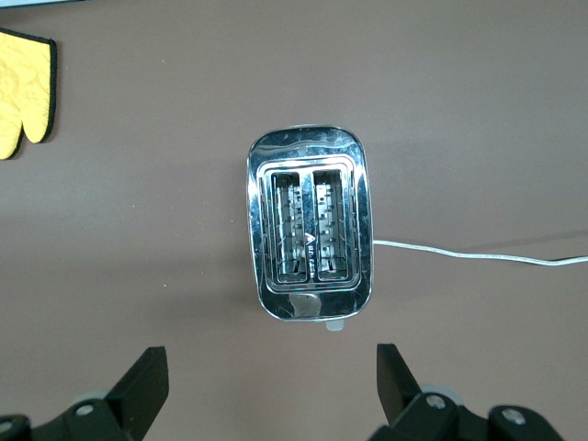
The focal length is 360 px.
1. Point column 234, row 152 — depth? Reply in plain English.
Measured from the camera, point column 234, row 152 is 62.6 cm away.
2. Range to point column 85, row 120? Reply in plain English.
The distance between the lens and point column 85, row 120 is 63.6 cm.
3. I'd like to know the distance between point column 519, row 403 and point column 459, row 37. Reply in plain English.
Point column 519, row 403 and point column 459, row 37 are 64.6 cm apart.
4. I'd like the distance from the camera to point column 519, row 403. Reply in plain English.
By my estimate, point column 519, row 403 is 62.6 cm from the camera.
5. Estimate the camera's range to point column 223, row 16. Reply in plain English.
From the lens, point column 223, row 16 is about 61.1 cm away.
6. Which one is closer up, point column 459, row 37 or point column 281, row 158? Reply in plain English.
Checking point column 459, row 37 against point column 281, row 158, the one with less depth is point column 281, row 158.
